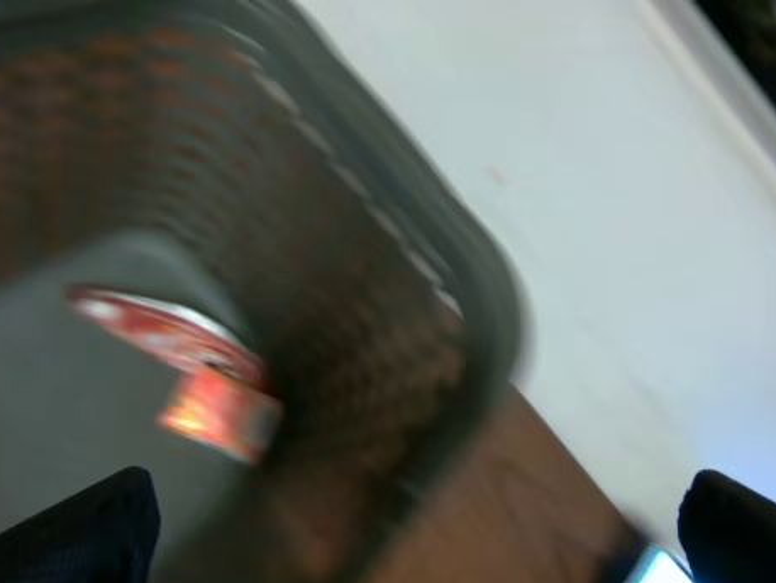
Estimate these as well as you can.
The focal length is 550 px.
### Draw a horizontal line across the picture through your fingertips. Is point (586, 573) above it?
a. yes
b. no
b

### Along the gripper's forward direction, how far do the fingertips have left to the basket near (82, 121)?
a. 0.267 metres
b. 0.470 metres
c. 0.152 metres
a

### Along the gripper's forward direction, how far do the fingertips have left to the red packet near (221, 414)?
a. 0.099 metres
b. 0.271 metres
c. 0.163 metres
b

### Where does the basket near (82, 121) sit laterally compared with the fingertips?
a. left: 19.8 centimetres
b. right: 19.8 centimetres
a

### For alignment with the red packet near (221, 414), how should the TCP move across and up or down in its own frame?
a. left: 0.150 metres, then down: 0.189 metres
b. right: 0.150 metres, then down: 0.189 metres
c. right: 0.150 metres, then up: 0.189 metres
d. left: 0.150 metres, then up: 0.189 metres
a

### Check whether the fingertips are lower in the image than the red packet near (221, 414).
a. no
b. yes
b

